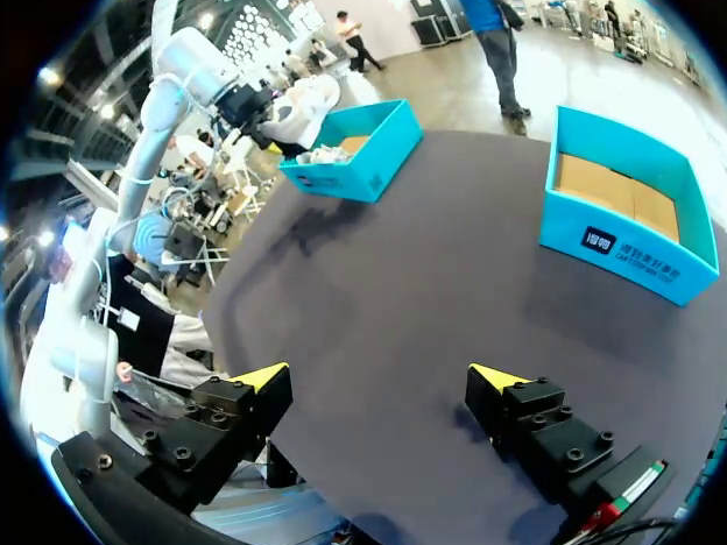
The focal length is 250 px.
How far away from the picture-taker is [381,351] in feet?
1.430

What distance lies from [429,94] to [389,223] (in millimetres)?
2798

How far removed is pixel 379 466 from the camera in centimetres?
33.1

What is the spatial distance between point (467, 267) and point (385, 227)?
0.224 m

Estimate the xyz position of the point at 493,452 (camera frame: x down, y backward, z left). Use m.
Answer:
(0.275, -0.259, -0.193)

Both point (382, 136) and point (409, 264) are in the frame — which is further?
point (382, 136)

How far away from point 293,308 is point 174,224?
2.491m

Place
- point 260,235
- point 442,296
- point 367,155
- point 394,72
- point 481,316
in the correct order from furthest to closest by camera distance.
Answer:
point 394,72 → point 260,235 → point 367,155 → point 442,296 → point 481,316

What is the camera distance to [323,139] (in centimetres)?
81.8

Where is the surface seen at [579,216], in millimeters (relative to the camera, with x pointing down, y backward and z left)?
(-85, -242, -306)

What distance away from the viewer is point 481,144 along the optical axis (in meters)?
0.538

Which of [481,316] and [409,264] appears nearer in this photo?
[481,316]

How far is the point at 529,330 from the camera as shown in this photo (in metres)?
0.318

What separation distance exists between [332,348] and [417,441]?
0.832 feet

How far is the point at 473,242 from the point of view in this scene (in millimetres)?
438

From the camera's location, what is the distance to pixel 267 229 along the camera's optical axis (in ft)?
2.818

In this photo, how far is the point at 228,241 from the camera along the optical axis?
3083 mm

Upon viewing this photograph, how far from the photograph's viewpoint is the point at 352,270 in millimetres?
557

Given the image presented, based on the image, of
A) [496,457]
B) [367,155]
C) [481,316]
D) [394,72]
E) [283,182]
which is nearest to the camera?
[496,457]

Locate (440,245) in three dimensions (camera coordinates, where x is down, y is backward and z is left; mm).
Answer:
(-55, -472, -154)

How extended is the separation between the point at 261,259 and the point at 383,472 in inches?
28.29

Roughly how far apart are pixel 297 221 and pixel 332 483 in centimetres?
73.2

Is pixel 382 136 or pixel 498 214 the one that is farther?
pixel 382 136
